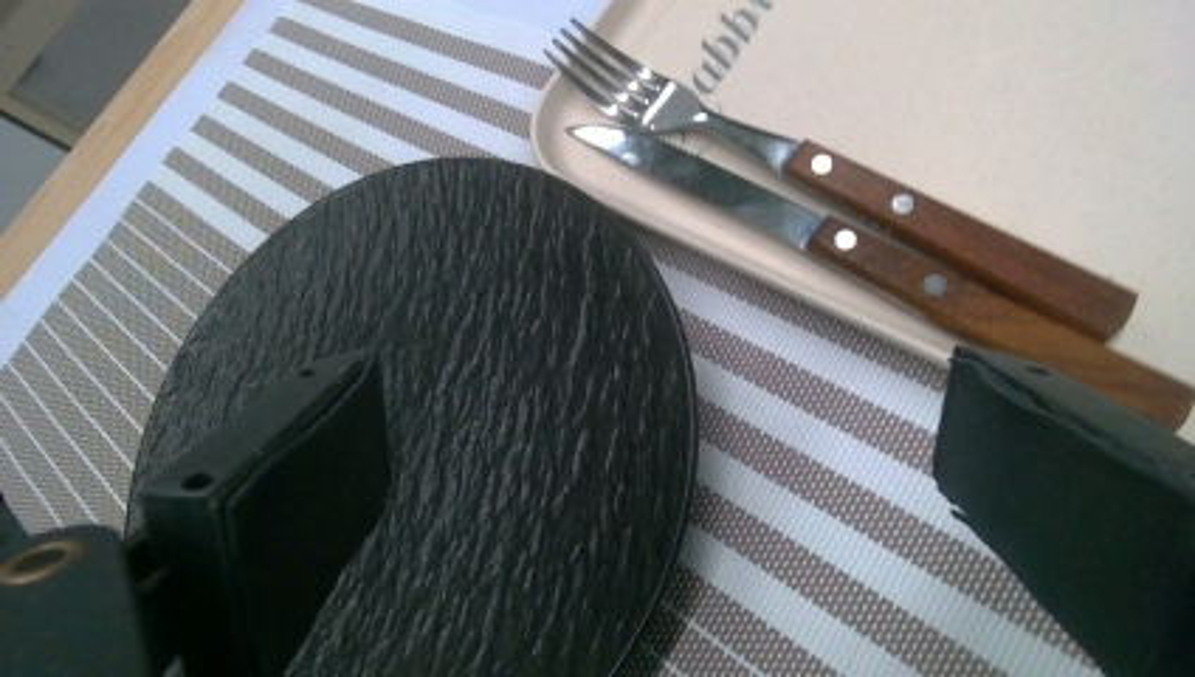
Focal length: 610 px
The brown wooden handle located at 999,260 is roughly 1.4 cm across.
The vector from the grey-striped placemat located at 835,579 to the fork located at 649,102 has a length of 17.4 cm.
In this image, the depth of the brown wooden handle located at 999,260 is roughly 16.6 cm.
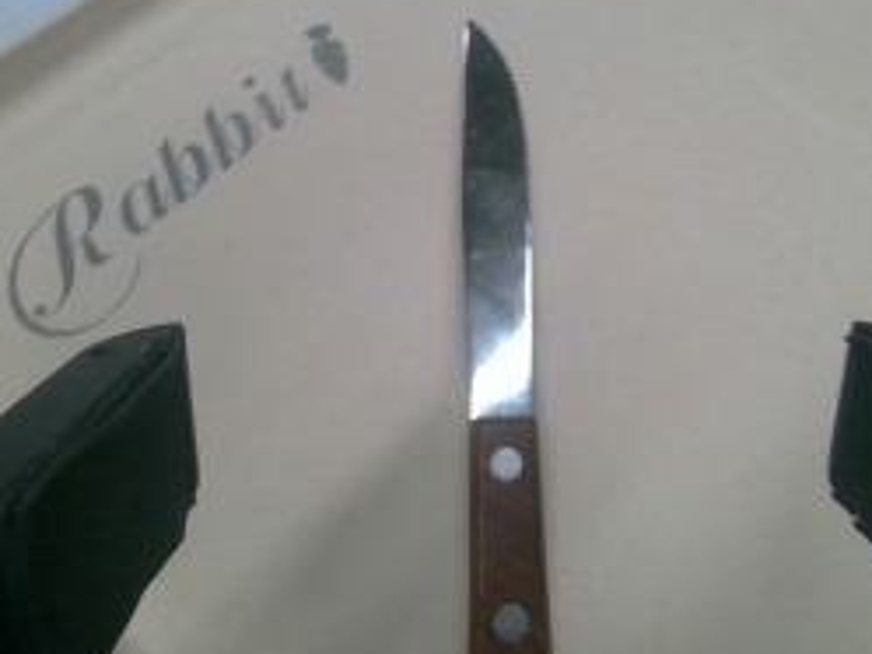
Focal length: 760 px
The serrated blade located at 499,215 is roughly 1.4 cm across.
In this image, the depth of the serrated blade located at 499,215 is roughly 17.4 cm.
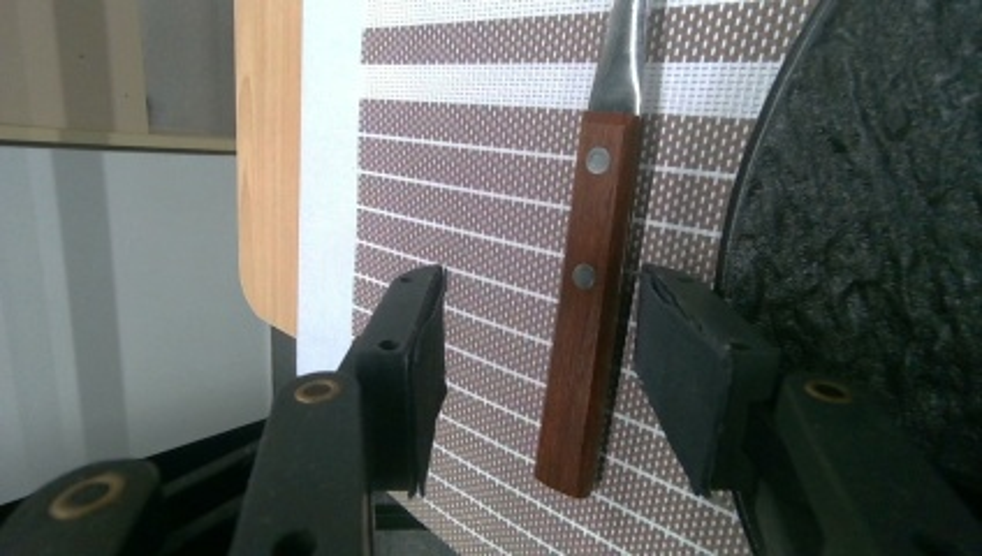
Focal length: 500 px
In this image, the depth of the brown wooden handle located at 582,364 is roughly 12.5 cm.
